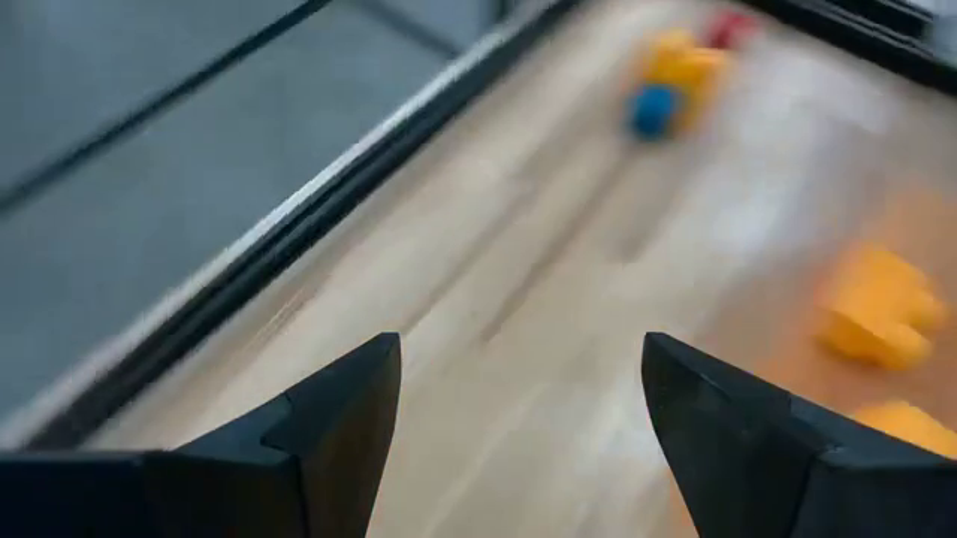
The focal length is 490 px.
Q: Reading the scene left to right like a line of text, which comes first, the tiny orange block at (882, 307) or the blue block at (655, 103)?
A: the blue block
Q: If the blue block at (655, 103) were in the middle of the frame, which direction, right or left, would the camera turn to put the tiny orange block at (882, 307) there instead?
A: right
